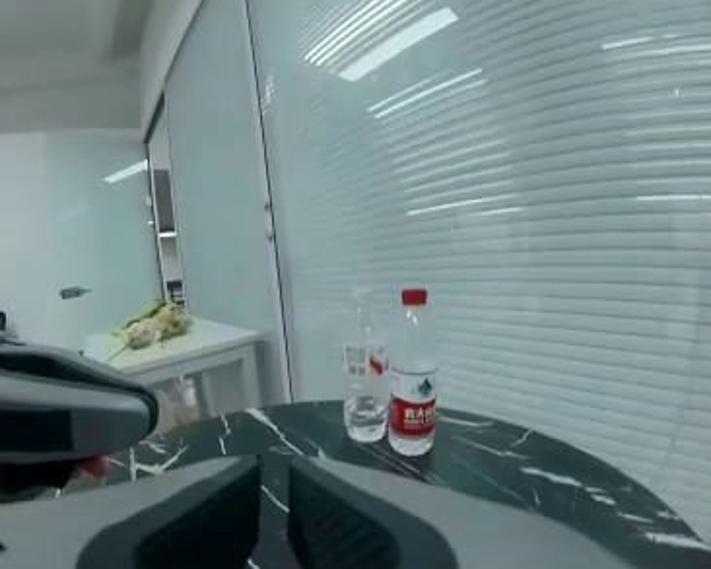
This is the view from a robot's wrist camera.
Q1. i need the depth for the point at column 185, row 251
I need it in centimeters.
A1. 155.6

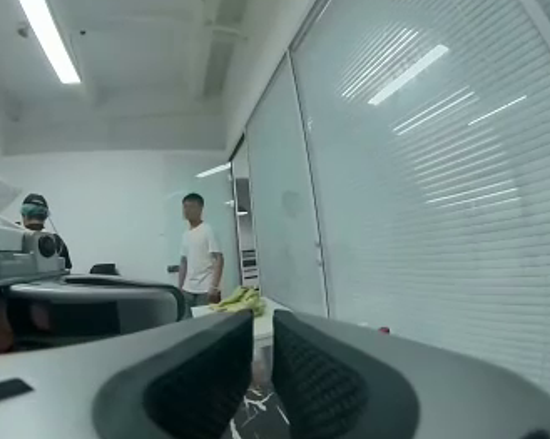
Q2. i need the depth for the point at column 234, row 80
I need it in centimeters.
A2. 270.2

